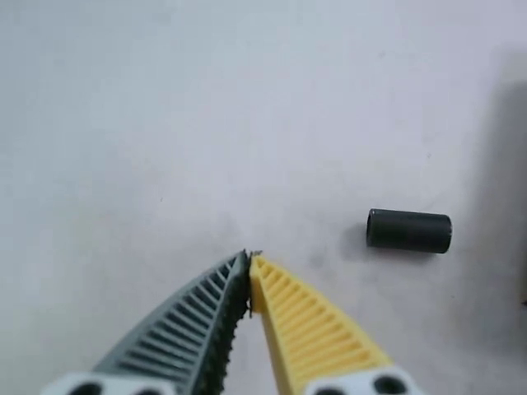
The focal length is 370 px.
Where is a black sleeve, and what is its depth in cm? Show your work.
Position in the image: (408, 231)
Opposite edges: (407, 250), (410, 212)
Apparent span = √((410 − 407)² + (250 − 212)²) = 38 px
True span ≈ 1.7 cm
Distance = focal length × true span ÷ apparent span = 370 × 1.7 ÷ 38 = 16.6 cm
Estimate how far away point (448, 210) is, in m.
0.184
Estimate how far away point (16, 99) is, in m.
0.259
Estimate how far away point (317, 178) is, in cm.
20.1
